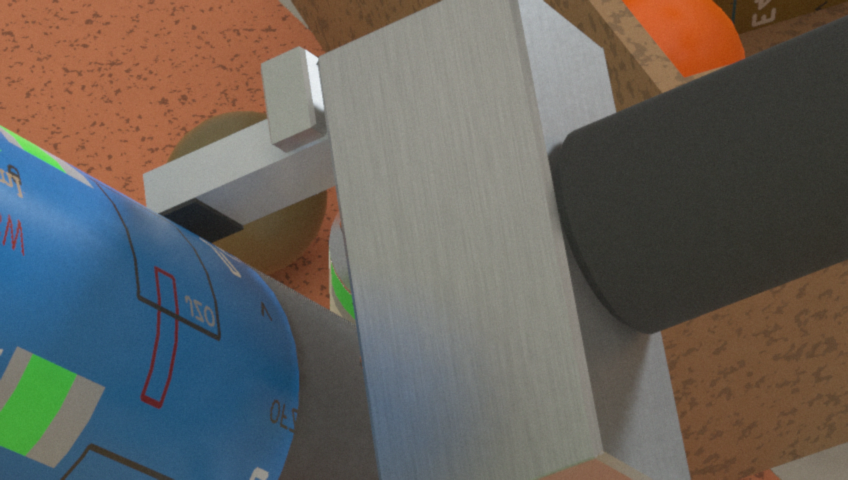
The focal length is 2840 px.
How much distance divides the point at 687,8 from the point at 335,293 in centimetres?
21.2

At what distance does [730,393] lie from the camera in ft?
2.876

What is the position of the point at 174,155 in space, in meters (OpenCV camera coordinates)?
(-0.084, -0.028, 0.953)

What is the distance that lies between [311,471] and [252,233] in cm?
29.3

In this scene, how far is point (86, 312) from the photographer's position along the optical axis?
58.5 centimetres

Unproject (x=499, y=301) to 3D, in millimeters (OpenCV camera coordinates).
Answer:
(16, 13, 600)

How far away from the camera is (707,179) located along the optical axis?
58.4cm

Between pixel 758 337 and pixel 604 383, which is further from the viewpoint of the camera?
pixel 758 337

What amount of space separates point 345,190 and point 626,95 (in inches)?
7.61

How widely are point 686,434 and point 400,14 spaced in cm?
18.7

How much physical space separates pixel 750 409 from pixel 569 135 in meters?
0.292

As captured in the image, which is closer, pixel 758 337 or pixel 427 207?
pixel 427 207

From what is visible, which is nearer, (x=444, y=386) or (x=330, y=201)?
(x=444, y=386)

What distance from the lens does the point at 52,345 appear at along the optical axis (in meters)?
0.577

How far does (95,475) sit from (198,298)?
0.047 metres

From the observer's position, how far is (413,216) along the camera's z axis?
0.620 m

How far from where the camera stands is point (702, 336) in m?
0.852

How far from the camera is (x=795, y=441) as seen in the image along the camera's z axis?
2.977 ft

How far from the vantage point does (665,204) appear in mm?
588

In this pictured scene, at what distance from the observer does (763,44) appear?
1.064 metres

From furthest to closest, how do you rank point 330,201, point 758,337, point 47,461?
point 330,201
point 758,337
point 47,461

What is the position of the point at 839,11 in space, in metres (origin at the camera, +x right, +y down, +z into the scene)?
(0.158, -0.087, 1.079)

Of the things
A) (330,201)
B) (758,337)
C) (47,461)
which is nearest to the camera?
(47,461)
